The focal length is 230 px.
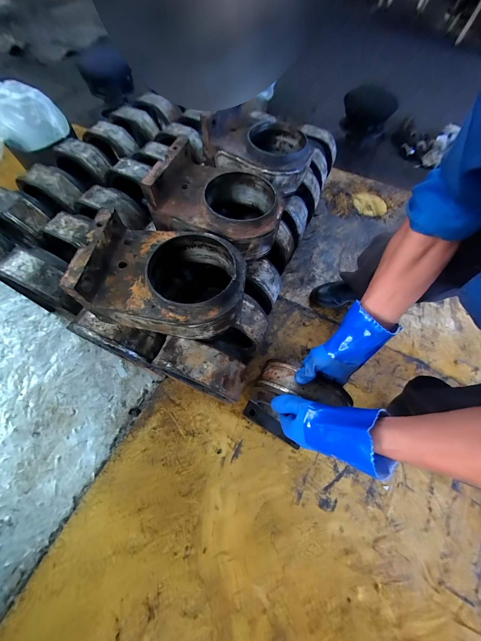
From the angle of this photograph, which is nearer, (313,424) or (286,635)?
(313,424)

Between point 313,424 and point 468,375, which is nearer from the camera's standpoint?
point 313,424

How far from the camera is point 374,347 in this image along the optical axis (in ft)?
1.288

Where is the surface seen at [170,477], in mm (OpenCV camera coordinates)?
(-203, 458, 660)

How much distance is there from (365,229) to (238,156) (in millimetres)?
837

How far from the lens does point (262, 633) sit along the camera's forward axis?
1.782 ft

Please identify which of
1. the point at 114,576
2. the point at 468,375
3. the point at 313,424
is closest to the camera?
the point at 313,424

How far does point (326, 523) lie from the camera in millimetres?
641

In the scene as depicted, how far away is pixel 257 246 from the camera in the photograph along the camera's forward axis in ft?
1.867

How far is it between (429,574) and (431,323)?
0.809 meters

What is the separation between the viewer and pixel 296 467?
693 mm

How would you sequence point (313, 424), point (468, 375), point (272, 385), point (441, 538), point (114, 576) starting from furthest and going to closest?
point (468, 375) → point (441, 538) → point (114, 576) → point (272, 385) → point (313, 424)

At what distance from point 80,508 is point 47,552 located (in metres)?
0.108

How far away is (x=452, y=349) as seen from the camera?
0.907 metres

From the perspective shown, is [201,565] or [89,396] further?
[89,396]

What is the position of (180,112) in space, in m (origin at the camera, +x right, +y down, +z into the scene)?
(-0.282, -0.984, 1.070)

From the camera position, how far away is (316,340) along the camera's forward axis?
34.39 inches

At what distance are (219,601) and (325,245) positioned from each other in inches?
50.84

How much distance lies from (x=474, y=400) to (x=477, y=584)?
2.152 feet

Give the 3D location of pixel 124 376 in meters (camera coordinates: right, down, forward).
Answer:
(-0.399, 0.192, 0.780)

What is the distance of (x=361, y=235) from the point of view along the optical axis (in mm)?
1173

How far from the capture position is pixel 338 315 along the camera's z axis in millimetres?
936

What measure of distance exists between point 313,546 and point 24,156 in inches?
77.19
